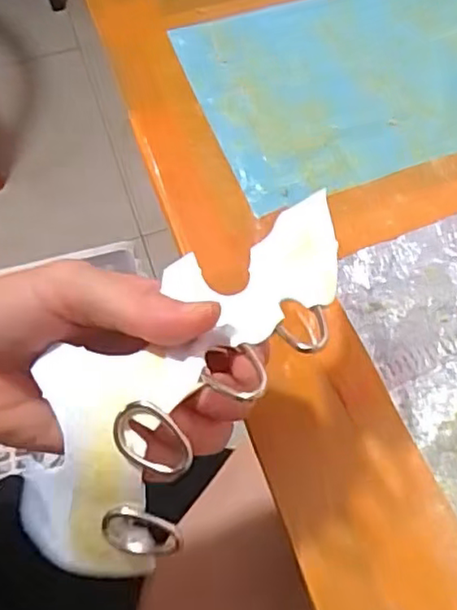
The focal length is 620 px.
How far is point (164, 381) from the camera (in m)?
0.210
